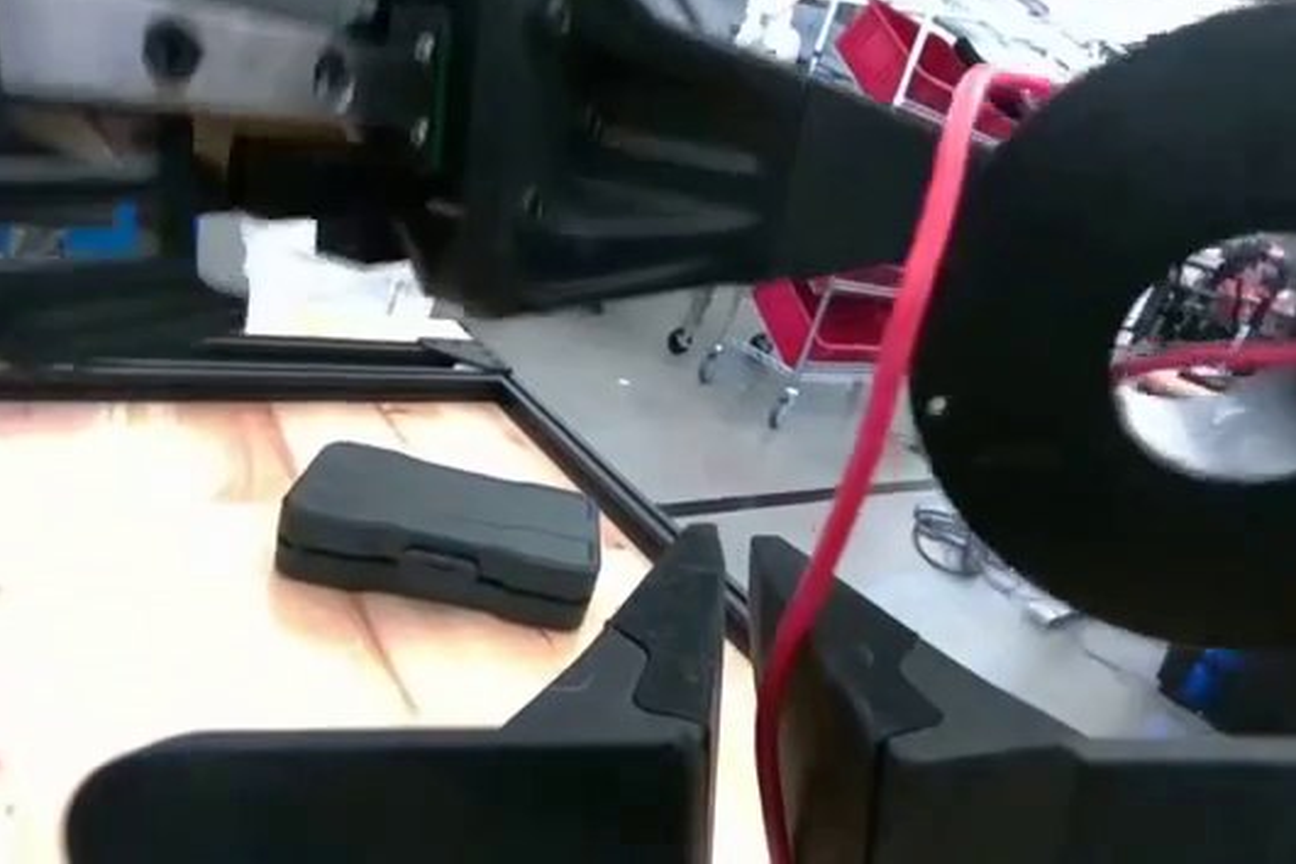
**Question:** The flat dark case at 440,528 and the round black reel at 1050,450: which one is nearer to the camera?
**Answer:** The round black reel.

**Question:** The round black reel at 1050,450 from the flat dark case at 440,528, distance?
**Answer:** About 33.9 cm.

